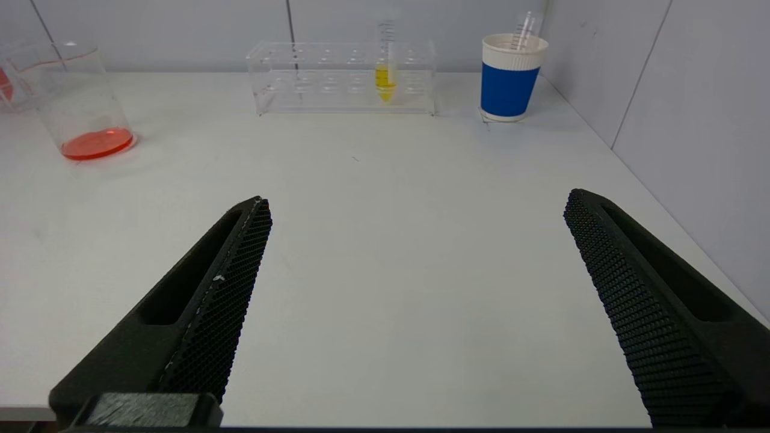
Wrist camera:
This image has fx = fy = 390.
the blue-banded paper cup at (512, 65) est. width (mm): 62
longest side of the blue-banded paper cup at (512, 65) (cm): 10.5
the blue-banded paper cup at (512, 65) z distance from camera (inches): 17.7
